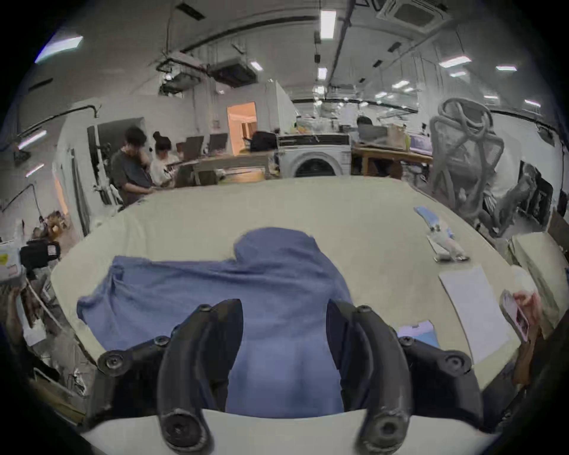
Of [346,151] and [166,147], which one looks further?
[166,147]

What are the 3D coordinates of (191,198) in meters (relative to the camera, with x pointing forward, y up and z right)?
(0.862, 0.167, -0.533)

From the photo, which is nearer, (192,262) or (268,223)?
(192,262)

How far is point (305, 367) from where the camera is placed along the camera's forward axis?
0.547ft

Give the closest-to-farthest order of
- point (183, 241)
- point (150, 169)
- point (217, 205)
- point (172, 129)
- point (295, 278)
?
point (295, 278)
point (183, 241)
point (217, 205)
point (150, 169)
point (172, 129)

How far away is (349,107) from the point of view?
579.8 cm

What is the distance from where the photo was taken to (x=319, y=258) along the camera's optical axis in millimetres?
341

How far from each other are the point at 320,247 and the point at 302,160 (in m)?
1.082

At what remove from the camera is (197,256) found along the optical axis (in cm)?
39.1

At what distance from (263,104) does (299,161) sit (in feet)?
17.560

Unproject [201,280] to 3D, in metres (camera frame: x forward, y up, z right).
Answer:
(0.310, -0.110, -0.171)

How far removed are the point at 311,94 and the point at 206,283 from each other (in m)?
8.179

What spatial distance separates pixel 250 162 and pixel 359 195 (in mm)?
930

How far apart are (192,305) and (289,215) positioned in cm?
39.7

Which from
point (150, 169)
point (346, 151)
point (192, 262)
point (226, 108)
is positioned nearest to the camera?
point (192, 262)

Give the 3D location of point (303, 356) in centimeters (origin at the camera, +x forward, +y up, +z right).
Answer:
(18.0, -17.0, 2.5)

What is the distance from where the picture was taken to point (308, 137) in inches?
46.78

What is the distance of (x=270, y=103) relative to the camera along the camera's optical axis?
4902 mm

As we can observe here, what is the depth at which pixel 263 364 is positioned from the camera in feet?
0.565

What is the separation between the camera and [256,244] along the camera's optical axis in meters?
0.398

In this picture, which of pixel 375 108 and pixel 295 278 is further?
pixel 375 108

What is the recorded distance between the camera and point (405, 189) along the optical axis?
2.518 ft

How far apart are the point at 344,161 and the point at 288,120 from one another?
6.075 meters
